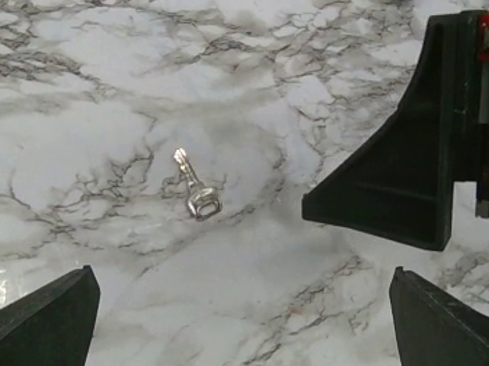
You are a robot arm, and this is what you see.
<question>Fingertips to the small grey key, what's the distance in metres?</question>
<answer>0.246 m</answer>
